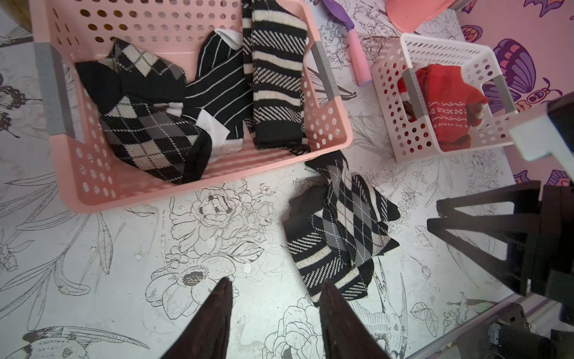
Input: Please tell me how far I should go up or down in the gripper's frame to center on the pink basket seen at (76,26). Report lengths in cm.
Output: Up 12.5 centimeters
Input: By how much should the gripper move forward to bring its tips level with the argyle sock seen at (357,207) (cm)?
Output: 19.4 centimeters
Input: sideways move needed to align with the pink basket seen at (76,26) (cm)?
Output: Left 21.7 centimeters
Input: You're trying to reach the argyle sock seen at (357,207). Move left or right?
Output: Right
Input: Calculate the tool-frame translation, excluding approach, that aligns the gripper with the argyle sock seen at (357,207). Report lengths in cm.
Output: Right 12.4 centimeters, then down 9.3 centimeters
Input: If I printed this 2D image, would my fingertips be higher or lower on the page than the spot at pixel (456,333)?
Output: Higher
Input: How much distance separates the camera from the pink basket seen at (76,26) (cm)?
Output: 21.7 centimeters
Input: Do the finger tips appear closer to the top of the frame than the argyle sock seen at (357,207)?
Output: No
